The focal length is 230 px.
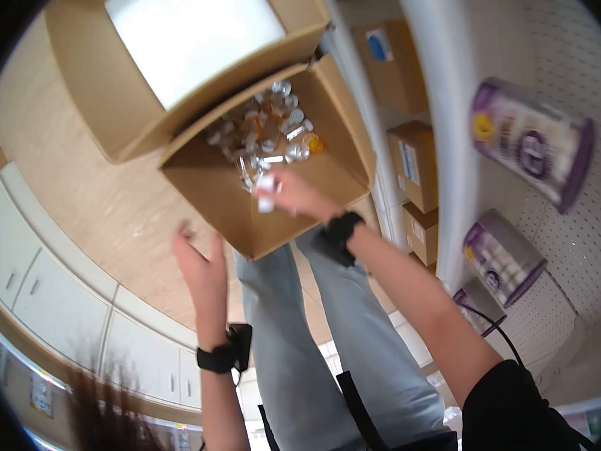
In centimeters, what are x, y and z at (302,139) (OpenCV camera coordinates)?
(0.4, -26.8, 69.1)

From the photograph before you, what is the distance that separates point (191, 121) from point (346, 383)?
0.51 metres

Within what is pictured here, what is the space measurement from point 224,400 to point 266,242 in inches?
12.81

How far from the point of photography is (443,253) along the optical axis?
413 millimetres

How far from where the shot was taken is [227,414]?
20.4cm

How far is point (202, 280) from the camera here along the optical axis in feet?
0.83

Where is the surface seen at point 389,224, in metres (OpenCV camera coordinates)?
(0.308, -0.003, 0.756)

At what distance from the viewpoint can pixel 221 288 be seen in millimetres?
259

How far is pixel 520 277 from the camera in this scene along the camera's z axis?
253 millimetres

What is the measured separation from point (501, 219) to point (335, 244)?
33.0 cm

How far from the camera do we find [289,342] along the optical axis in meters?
0.40

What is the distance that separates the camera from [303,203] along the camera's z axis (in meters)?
0.32

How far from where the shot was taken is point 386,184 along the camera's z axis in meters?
0.65

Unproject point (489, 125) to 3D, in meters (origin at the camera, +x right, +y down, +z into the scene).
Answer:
(0.226, -0.124, 0.189)

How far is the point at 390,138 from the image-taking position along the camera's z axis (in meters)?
0.57
